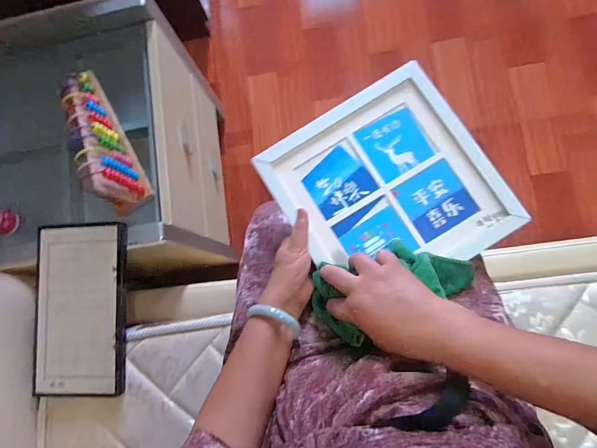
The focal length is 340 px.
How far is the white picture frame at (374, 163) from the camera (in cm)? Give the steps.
Endpoints: (313, 260), (483, 151)
Actual span ≈ 28.6 cm
Span in the image = √((483 − 313)² + (260 − 151)²) = 202 px
Depth = focal length × actual span ÷ span in the image = 340 × 28.6 ÷ 202 = 48.1 cm
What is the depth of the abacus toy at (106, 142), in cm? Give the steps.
Endpoints: (67, 78), (134, 209)
Actual span ≈ 26.9 cm
Span in the image = √((134 − 67)² + (209 − 78)²) = 147 px
Depth = focal length × actual span ÷ span in the image = 340 × 26.9 ÷ 147 = 62.2 cm
